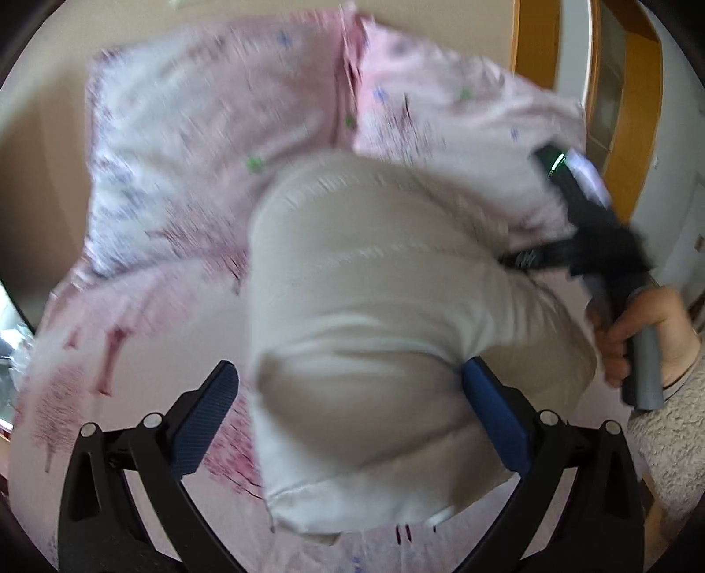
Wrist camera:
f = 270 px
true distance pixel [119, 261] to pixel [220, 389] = 0.369 meters
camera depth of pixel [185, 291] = 0.297 meters
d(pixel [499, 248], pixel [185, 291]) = 0.341 meters
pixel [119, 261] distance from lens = 0.297 meters
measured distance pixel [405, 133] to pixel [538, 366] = 0.357 meters
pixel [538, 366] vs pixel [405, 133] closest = Pixel [538, 366]
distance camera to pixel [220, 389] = 0.094 meters
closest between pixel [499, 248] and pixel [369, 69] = Pixel [499, 248]
